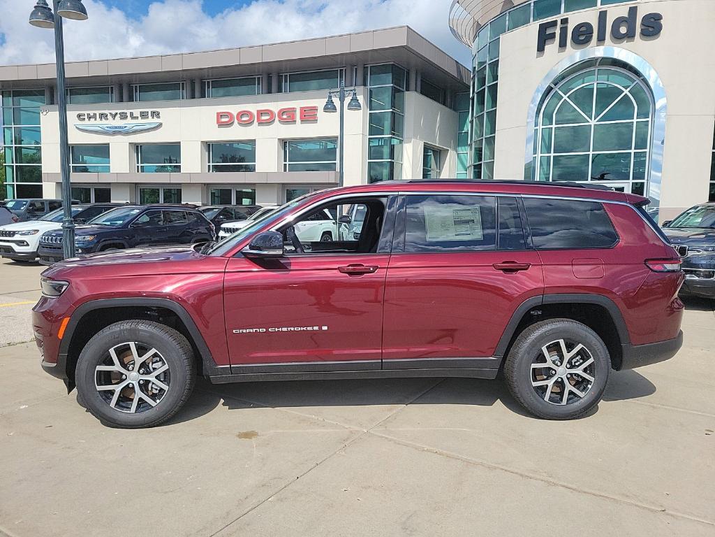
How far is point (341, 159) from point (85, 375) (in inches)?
743

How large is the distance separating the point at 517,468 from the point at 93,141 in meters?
37.5

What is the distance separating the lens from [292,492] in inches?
125

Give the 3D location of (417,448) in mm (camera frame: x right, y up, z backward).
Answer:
(399, -1202, -3746)

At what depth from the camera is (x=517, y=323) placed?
13.5ft

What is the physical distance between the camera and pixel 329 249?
5.55 metres

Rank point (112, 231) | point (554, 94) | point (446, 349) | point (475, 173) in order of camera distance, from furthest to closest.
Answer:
point (475, 173)
point (554, 94)
point (112, 231)
point (446, 349)

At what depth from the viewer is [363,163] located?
29.2 meters

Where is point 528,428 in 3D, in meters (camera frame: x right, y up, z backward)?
(1.25, -1.17, -4.10)

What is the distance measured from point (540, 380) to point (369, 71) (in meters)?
27.6

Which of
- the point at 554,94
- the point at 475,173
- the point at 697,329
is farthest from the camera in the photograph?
the point at 475,173

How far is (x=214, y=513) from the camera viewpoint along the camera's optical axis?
2.97 m

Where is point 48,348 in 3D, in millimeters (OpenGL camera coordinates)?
(-2184, -565, -3961)

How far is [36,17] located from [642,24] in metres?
19.5

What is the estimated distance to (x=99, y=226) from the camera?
12047 millimetres

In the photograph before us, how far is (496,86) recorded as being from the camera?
78.8 feet

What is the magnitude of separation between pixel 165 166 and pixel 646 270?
33447mm

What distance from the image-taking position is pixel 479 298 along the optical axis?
406cm

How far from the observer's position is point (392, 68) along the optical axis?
28.9 metres

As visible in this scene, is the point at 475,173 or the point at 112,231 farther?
the point at 475,173

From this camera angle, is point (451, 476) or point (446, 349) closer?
point (451, 476)

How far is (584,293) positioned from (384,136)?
2600cm

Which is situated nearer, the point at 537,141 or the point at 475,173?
the point at 537,141
